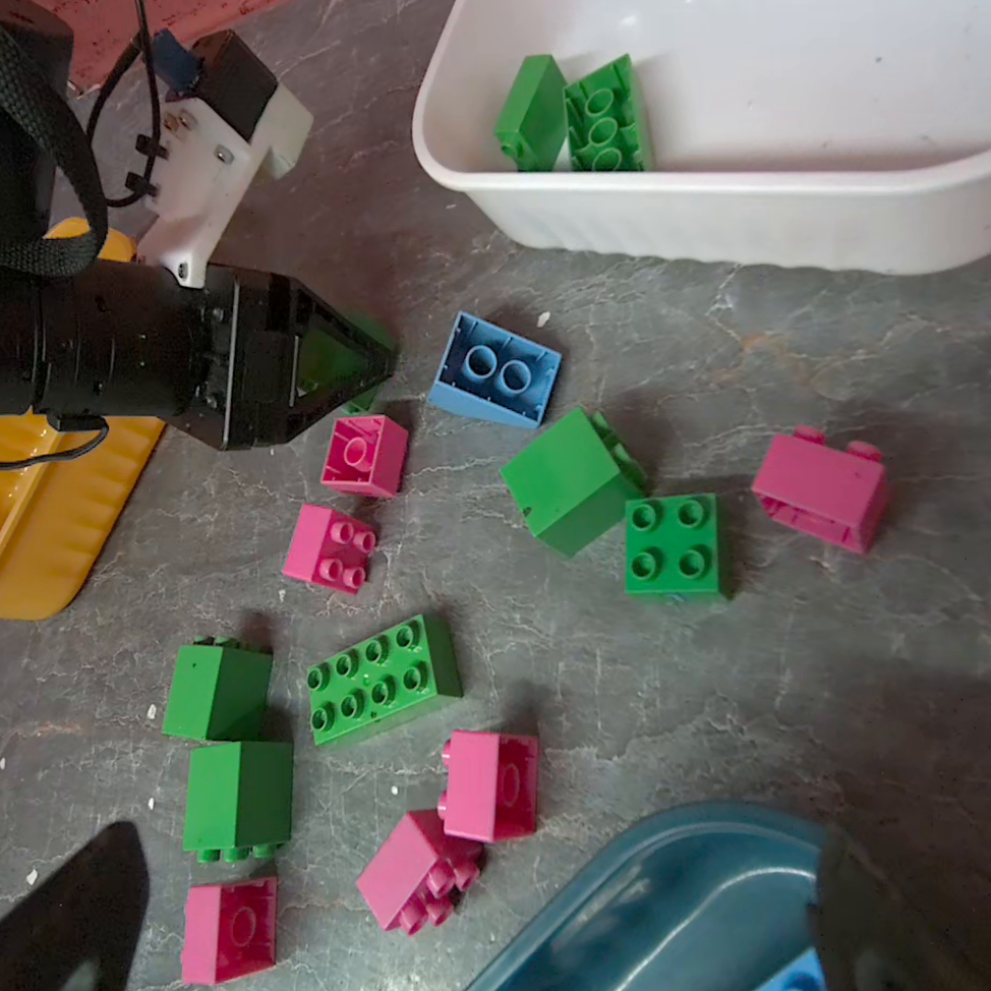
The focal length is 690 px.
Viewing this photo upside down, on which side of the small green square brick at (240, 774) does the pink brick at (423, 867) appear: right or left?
left
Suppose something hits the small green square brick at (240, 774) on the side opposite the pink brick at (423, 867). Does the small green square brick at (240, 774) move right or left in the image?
right
